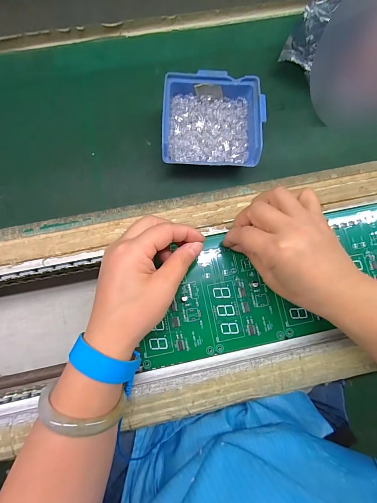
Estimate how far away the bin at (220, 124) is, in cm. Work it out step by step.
Edges: (162, 118), (267, 118)
True span ≈ 11.5 cm
Span in pixels = 267 - 162 = 105 px
Focal length ≈ 280 px
Depth = focal length × true span / span in pixels = 280 × 11.5 / 105 = 30.7 cm
